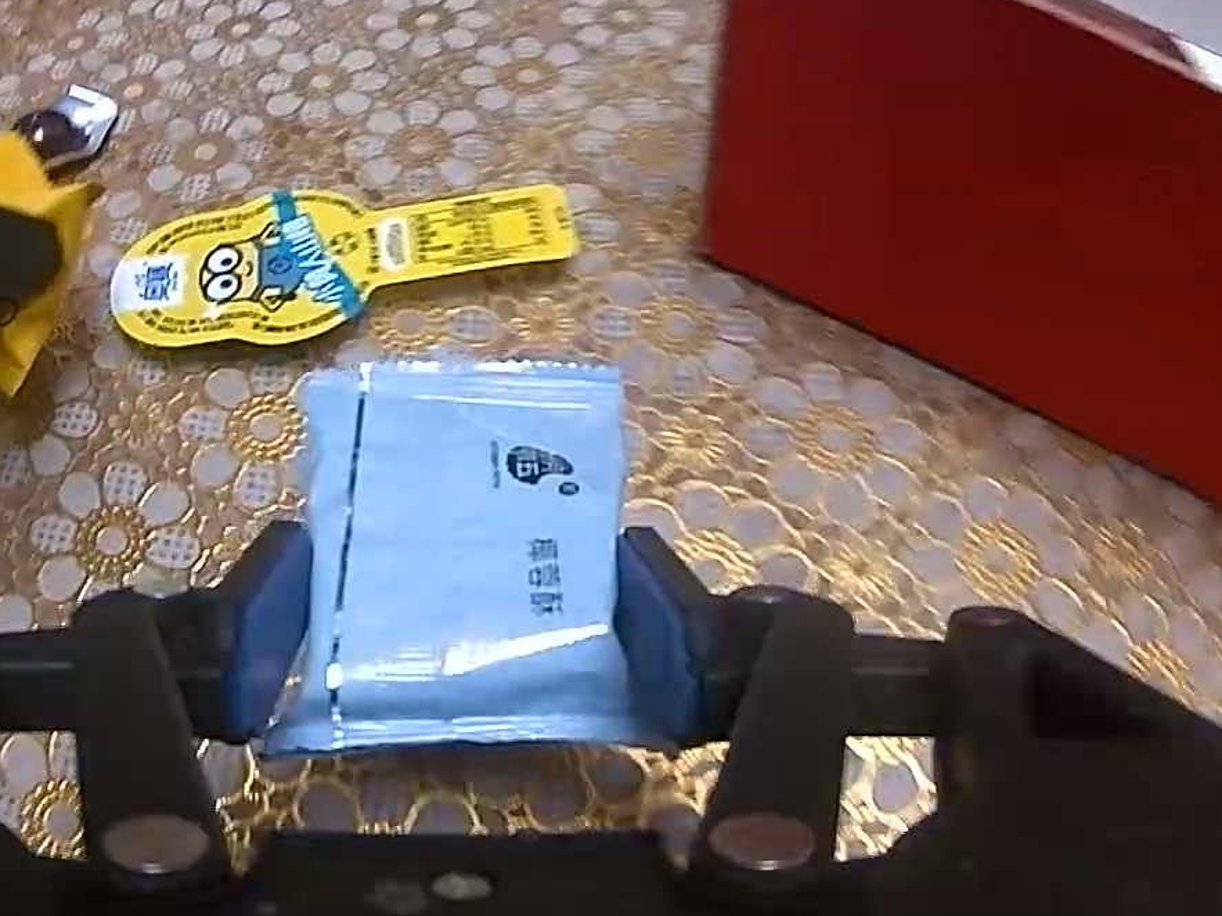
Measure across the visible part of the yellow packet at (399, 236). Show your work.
Physical span ≈ 12.2 cm
Opposite edges: (112, 313), (563, 193)
Apparent span = sqrt((563 - 112)^2 + (313 - 193)^2) = 467 px
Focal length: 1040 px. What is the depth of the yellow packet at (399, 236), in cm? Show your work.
Depth = focal length * physical span / apparent span = 1040 * 12.2 / 467 = 27.2 cm
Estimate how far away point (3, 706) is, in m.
0.09
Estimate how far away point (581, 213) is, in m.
0.28
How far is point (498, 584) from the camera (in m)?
0.14
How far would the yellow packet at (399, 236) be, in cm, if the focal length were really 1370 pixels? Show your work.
Depth = focal length * physical span / apparent span = 1370 * 12.2 / 467 = 35.8 cm
